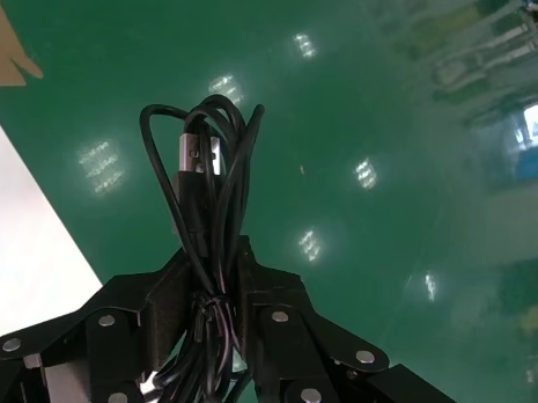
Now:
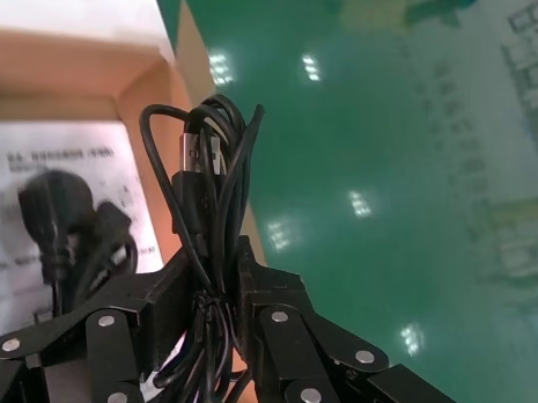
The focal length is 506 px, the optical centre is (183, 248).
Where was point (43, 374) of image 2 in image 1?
on the gripper
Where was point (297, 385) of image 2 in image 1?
on the gripper
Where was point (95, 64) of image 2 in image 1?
out of view
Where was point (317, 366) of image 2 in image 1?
on the gripper
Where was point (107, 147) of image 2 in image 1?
out of view
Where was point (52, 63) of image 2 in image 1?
out of view
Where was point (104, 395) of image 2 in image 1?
on the gripper
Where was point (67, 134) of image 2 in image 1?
out of view
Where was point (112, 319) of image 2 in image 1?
on the gripper
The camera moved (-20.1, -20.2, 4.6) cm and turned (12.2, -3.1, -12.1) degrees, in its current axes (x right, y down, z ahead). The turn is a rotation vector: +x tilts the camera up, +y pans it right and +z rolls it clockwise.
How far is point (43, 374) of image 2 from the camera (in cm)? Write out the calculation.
In image 1: it moves with the camera, so can't triangulate
Estimated depth ≈ 10.2 cm
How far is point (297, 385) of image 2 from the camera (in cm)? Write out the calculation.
In image 1: it moves with the camera, so can't triangulate
Estimated depth ≈ 8.9 cm
